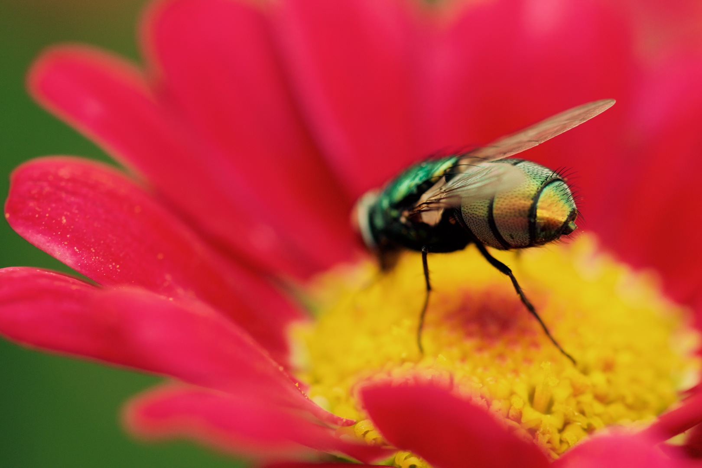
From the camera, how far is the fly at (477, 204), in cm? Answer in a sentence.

The estimated depth of the fly at (477, 204) from the camera is 3.6 centimetres.

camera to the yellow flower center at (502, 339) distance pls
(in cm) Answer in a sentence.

The camera is separated from the yellow flower center at (502, 339) by 4.0 centimetres.

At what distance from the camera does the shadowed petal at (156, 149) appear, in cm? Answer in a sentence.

The camera is separated from the shadowed petal at (156, 149) by 4.4 centimetres.

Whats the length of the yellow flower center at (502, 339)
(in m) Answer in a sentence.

The longest side of the yellow flower center at (502, 339) is approximately 0.015 metres.

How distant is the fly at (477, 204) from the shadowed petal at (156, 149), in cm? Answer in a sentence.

Between the shadowed petal at (156, 149) and the fly at (477, 204), the distance is 1.4 centimetres.

